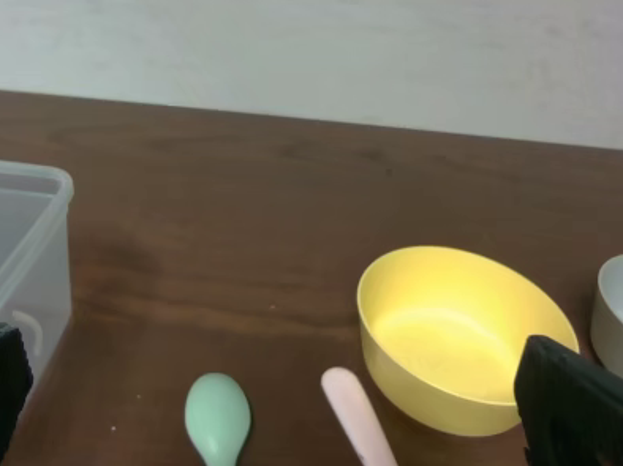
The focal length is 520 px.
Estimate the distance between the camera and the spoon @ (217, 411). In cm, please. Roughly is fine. 26 cm.
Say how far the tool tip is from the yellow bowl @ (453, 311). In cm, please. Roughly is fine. 28 cm.
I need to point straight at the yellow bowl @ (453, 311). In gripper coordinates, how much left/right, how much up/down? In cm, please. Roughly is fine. 13 cm to the right; 15 cm down.
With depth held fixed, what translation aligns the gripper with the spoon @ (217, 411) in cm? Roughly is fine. 2 cm to the left; 14 cm down.
